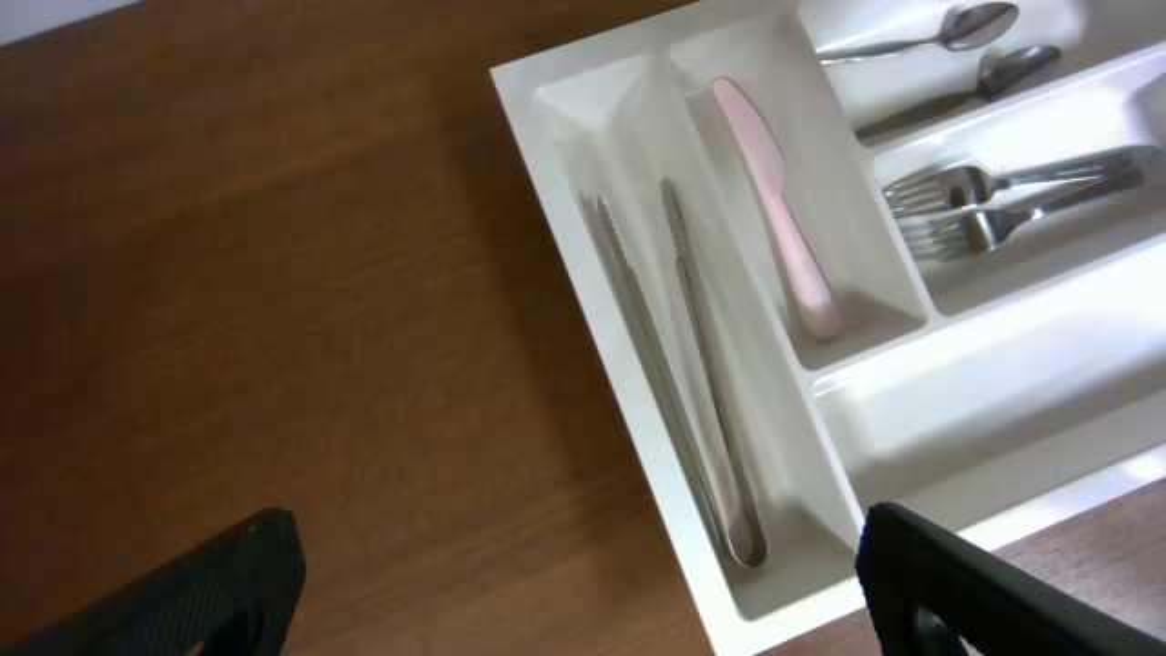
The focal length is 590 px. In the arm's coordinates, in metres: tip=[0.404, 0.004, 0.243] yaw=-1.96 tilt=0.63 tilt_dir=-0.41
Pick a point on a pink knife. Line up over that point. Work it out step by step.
Pink knife: pixel (751, 130)
Going straight down, the gripper lands at: (576, 461)
Offset right in the image ≈ 0.108 m
Offset up in the image ≈ 0.204 m
Image right, in the arm's axes = (cos(yaw), sin(yaw)) = (cos(-1.96), sin(-1.96)) = (-0.379, -0.925)
Image up, in the arm's axes = (-sin(yaw), cos(yaw)) = (0.925, -0.379)
Move = offset right × image right + offset up × image up = 0.108 × (-0.379, -0.925) + 0.204 × (0.925, -0.379) = (0.148, -0.177) m
New position = tip + move = (0.404, 0.004) + (0.148, -0.177) = (0.552, -0.173) m
Length of the move = √(0.148² + (-0.177)²) = 0.231 m
Lined up already (within 0.02 m)? 0.231 ≥ 0.02, so no
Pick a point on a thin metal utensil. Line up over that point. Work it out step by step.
Thin metal utensil: pixel (722, 500)
Going straight down, the gripper lands at: (576, 461)
Offset right in the image ≈ 0.084 m
Offset up in the image ≈ -0.022 m
Image right, in the arm's axes = (cos(yaw), sin(yaw)) = (cos(-1.96), sin(-1.96)) = (-0.379, -0.925)
Image up, in the arm's axes = (-sin(yaw), cos(yaw)) = (0.925, -0.379)
Move = offset right × image right + offset up × image up = 0.084 × (-0.379, -0.925) + (-0.022) × (0.925, -0.379) = (-0.052, -0.069) m
New position = tip + move = (0.404, 0.004) + (-0.052, -0.069) = (0.352, -0.065) m
Length of the move = √((-0.052)² + (-0.069)²) = 0.086 m
Lined up already (within 0.02 m)? 0.086 ≥ 0.02, so no
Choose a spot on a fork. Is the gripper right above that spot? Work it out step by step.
Fork: pixel (957, 188)
Going straight down, the gripper lands at: (576, 461)
Offset right in the image ≈ 0.234 m
Offset up in the image ≈ 0.166 m
Image right, in the arm's axes = (cos(yaw), sin(yaw)) = (cos(-1.96), sin(-1.96)) = (-0.379, -0.925)
Image up, in the arm's axes = (-sin(yaw), cos(yaw)) = (0.925, -0.379)
Move = offset right × image right + offset up × image up = 0.234 × (-0.379, -0.925) + 0.166 × (0.925, -0.379) = (0.065, -0.279) m
New position = tip + move = (0.404, 0.004) + (0.065, -0.279) = (0.469, -0.275) m
Length of the move = √(0.065² + (-0.279)²) = 0.286 m
Lined up (within 0.02 m)? 0.286 ≥ 0.02, so no
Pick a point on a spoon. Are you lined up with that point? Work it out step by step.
Spoon: pixel (957, 33)
Going straight down, the gripper lands at: (576, 461)
Offset right in the image ≈ 0.248 m
Offset up in the image ≈ 0.277 m
Image right, in the arm's axes = (cos(yaw), sin(yaw)) = (cos(-1.96), sin(-1.96)) = (-0.379, -0.925)
Image up, in the arm's axes = (-sin(yaw), cos(yaw)) = (0.925, -0.379)
Move = offset right × image right + offset up × image up = 0.248 × (-0.379, -0.925) + 0.277 × (0.925, -0.379) = (0.162, -0.334) m
New position = tip + move = (0.404, 0.004) + (0.162, -0.334) = (0.566, -0.330) m
Length of the move = √(0.162² + (-0.334)²) = 0.371 m
Lined up (within 0.02 m)? 0.371 ≥ 0.02, so no
